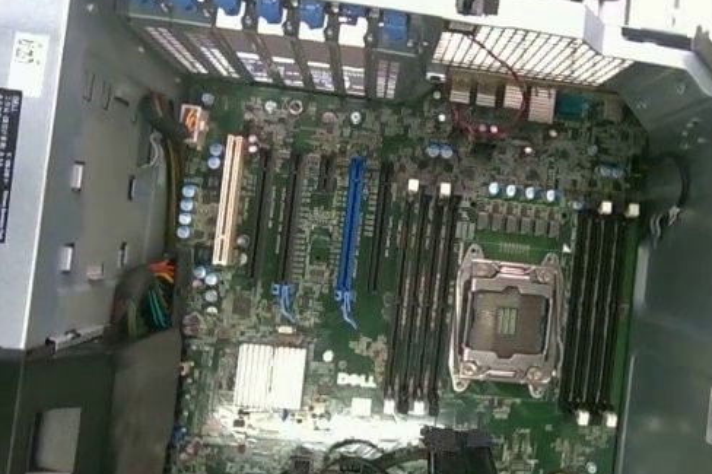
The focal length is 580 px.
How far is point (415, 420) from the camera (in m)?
0.398
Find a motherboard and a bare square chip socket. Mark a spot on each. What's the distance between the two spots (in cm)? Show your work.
Motherboard: pixel (412, 266), depth: about 39.9 cm
Bare square chip socket: pixel (509, 302), depth: about 40.4 cm
Gap across the image: about 7.3 cm
Depth gap = 40.4 - 39.9 = 0.5 cm
Distance = sqrt(gap across the image^2 + depth gap^2) = sqrt(7.3^2 + 0.5^2) = 7.3 cm
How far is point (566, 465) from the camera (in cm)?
41.1
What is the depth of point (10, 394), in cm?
23.3
